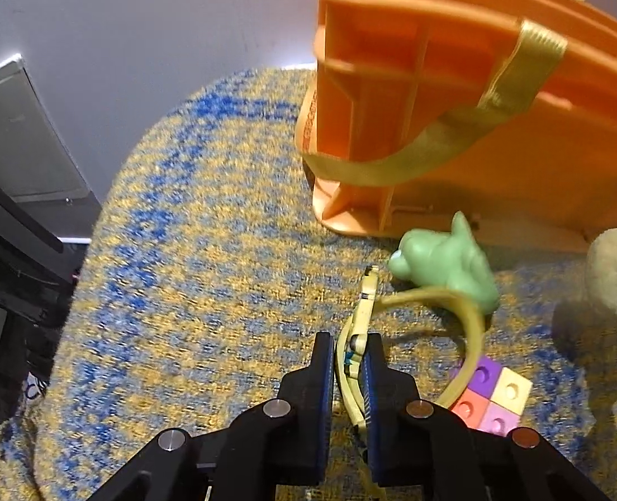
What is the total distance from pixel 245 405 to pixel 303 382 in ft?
0.257

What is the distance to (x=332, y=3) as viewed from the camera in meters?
0.092

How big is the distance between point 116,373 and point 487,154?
0.228 meters

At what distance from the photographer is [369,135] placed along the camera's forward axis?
0.142 metres

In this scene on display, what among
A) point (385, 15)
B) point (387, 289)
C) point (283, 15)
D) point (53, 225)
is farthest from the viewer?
point (53, 225)

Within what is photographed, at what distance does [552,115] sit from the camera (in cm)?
11.4

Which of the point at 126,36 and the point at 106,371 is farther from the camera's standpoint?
the point at 126,36

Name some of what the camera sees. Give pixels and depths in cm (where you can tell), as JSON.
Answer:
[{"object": "looped cord", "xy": [365, 309]}, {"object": "grey panel", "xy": [16, 130]}, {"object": "orange plastic basket", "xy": [491, 113], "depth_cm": 10.9}, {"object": "green frog toy", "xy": [444, 264], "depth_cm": 15.5}]

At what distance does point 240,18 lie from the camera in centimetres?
29.9

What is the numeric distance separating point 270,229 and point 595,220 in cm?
22.1

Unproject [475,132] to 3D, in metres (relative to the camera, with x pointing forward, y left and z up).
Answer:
(0.121, -0.066, 0.049)

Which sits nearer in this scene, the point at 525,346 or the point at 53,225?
the point at 525,346

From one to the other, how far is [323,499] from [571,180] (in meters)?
0.211

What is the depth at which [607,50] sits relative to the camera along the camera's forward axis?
18.1 cm

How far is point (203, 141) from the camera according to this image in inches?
9.97

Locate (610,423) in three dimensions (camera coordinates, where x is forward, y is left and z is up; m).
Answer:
(0.124, -0.174, -0.104)

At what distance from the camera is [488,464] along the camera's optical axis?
0.192 feet

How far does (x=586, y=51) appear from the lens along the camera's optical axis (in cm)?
8.1
